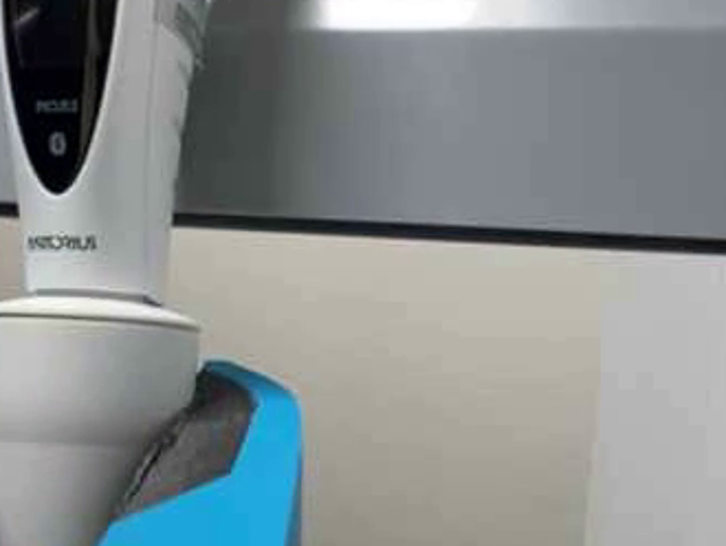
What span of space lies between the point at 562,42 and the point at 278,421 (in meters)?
0.103

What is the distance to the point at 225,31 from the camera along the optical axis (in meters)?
0.196

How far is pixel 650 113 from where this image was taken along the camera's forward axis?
0.574ft

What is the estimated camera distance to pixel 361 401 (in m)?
0.791

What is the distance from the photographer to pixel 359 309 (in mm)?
791

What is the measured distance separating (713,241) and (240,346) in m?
0.666

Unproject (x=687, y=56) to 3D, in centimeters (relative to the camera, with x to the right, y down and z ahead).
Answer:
(5.9, -3.9, 17.4)

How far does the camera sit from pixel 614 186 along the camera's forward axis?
0.578 ft

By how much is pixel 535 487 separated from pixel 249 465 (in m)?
0.689

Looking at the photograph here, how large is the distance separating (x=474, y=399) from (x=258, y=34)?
60.4cm

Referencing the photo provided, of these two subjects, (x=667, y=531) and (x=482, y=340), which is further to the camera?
(x=482, y=340)

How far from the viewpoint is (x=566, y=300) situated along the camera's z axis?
2.469ft

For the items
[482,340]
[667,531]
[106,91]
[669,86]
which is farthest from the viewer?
[482,340]

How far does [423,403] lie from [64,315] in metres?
0.683

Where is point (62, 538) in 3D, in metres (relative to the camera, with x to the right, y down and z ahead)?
(-0.034, 0.030, 0.110)

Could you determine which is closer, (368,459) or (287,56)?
(287,56)

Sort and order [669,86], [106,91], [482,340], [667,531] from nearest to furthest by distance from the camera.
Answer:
[106,91], [669,86], [667,531], [482,340]

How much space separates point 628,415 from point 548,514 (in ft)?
1.142

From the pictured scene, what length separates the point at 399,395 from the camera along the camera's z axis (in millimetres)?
784

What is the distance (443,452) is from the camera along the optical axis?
0.774 m

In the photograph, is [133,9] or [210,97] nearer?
[133,9]

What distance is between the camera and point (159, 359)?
11.2 centimetres

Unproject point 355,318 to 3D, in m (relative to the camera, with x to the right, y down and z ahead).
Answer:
(-0.006, 0.038, 0.792)
